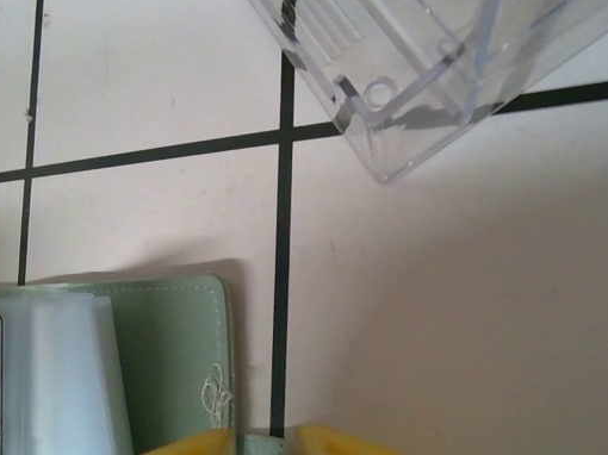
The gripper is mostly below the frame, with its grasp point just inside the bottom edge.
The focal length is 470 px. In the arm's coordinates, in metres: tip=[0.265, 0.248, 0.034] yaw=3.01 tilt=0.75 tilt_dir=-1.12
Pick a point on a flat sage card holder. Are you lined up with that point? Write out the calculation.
Flat sage card holder: pixel (171, 346)
Where the gripper would land if lowered straight down: (308, 431)
Offset right in the image ≈ -0.040 m
Offset up in the image ≈ 0.022 m
Image right, in the arm's axes = (cos(yaw), sin(yaw)) = (cos(3.01), sin(3.01)) = (-0.991, 0.131)
Image up, in the arm's axes = (-sin(yaw), cos(yaw)) = (-0.131, -0.991)
Move = offset right × image right + offset up × image up = -0.040 × (-0.991, 0.131) + 0.022 × (-0.131, -0.991) = (0.037, -0.027) m
Goal = tip + move = (0.265, 0.248) + (0.037, -0.027) = (0.302, 0.221) m
Distance to move = √(0.037² + (-0.027)²) = 0.046 m
Lined up (within 0.02 m)? 0.046 ≥ 0.02, so no
